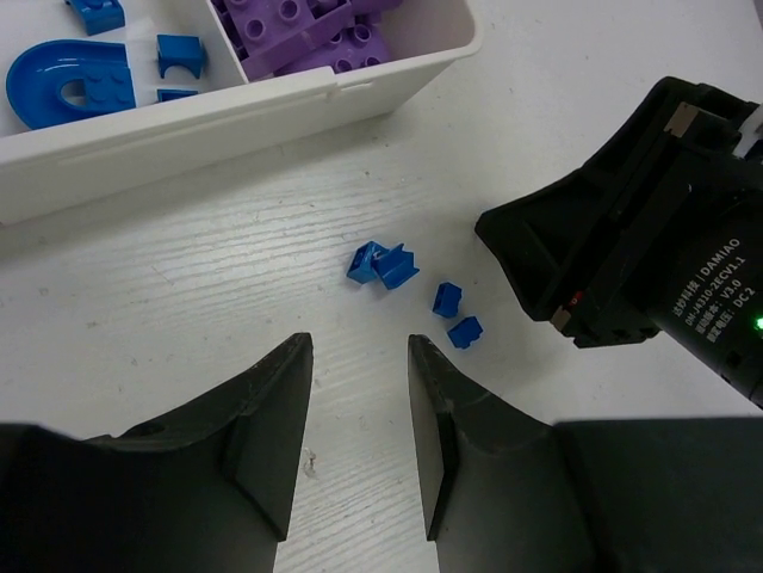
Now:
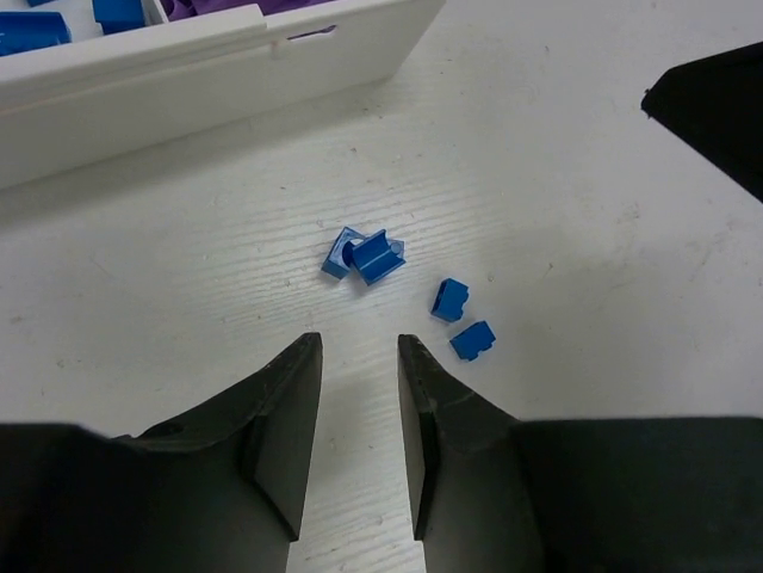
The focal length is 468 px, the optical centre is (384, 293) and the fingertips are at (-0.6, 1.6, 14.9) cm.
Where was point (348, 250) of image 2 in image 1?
[373, 261]
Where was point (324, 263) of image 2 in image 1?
[350, 270]
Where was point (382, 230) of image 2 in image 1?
[400, 244]
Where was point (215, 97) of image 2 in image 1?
[268, 130]
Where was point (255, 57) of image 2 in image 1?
[313, 102]
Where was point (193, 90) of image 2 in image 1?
[257, 127]
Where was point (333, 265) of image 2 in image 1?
[360, 273]
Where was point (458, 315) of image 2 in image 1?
[454, 313]
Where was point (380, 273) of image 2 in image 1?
[399, 280]
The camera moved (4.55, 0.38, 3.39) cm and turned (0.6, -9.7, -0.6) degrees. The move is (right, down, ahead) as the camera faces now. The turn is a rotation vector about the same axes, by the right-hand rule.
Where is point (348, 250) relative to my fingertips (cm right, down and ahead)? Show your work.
Match in image 1: (373, 261)
Lens distortion: small
Corrected for the turn = (373, 261) rotated by (-0.6, 9.7, 0.6) degrees = (453, 266)
Disparity in x = 453 - 348 = 105 px
Pixels from centre = 453 - 384 = 69 px
Depth = (focal length * move right - pixels from centre * move ahead) / disparity = (468 * 4.55 - 69 * 3.39) / 105 = (2129.4 - 233.91) / 105 = 1895.49 / 105 = 18.1 cm
Right of the camera = (x - centre x) * depth / focal length = (348 - 384) * 18.1 / 468 = -1.4 cm
Down from the camera = (y - centre y) * depth / focal length = (250 - 293) * 18.1 / 468 = -1.7 cm
From the fingertips = (right, down, depth) - fingertips = (-1.4, -1.7, 18.1) - (-0.6, 1.6, 14.9) = (-0.8, -3.3, 3.2) cm
Is that point where the fingertips would close? no
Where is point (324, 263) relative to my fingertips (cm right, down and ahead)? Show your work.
Match in image 1: (350, 270)
Lens distortion: small
Corrected for the turn = (350, 270) rotated by (-0.6, 9.7, 0.6) degrees = (430, 275)
Disparity in x = 430 - 324 = 106 px
Pixels from centre = 430 - 384 = 46 px
Depth = (focal length * move right - pixels from centre * move ahead) / disparity = (468 * 4.55 - 46 * 3.39) / 106 = (2129.4 - 155.94) / 106 = 1973.46 / 106 = 18.6 cm
Right of the camera = (x - centre x) * depth / focal length = (324 - 384) * 18.6 / 468 = -2.4 cm
Down from the camera = (y - centre y) * depth / focal length = (263 - 293) * 18.6 / 468 = -1.2 cm
From the fingertips = (right, down, depth) - fingertips = (-2.4, -1.2, 18.6) - (-0.6, 1.6, 14.9) = (-1.8, -2.8, 3.7) cm
Is that point where the fingertips would close? no
